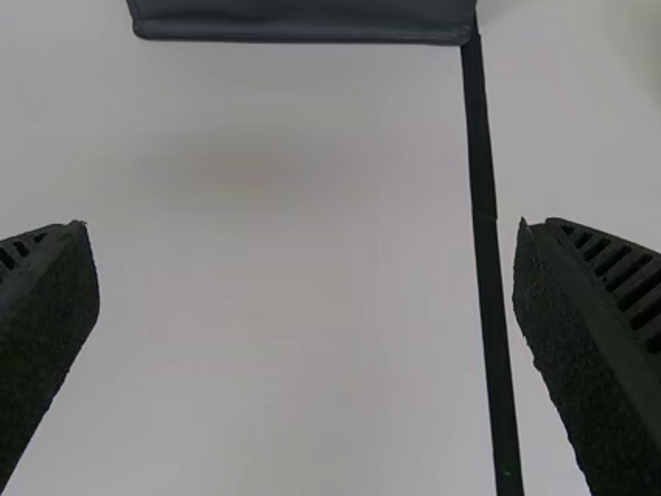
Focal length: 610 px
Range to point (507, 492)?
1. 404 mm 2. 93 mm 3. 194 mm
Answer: 1.
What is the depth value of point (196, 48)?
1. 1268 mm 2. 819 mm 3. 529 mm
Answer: 3.
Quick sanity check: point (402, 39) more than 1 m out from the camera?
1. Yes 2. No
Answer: 2.
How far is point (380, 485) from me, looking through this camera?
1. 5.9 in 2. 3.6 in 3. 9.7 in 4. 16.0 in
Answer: 4.
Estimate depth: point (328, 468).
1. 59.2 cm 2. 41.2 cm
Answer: 2.
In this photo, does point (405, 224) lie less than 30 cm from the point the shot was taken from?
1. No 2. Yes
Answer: 1.
